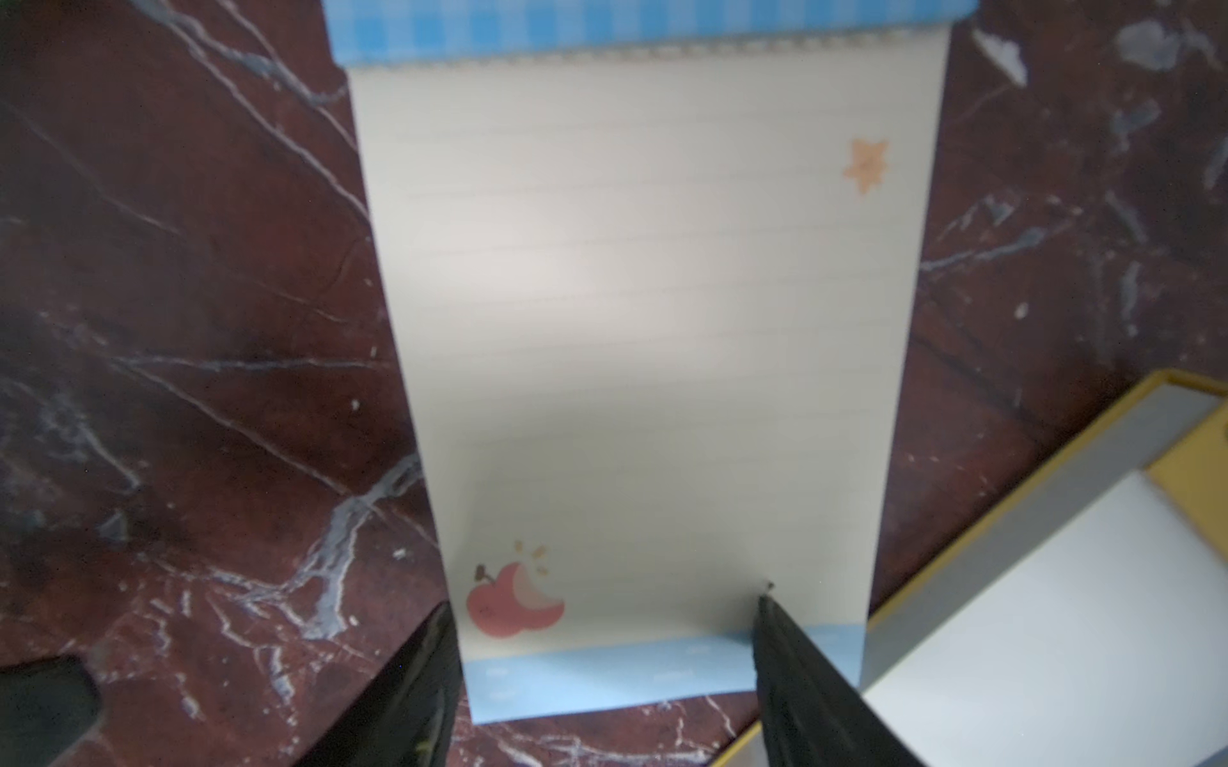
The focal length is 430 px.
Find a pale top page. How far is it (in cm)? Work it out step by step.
Pixel: (650, 275)
Edge pixels: (649, 59), (689, 636)
Size in the image = sqrt((689 - 649)^2 + (636 - 59)^2) = 578 px
Actual size: about 10.5 cm
Distance = focal length * actual size / size in the image = 430 * 10.5 / 578 = 7.8 cm
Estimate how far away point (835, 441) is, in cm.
8.5
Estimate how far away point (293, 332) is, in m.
0.090
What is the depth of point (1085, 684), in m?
0.105
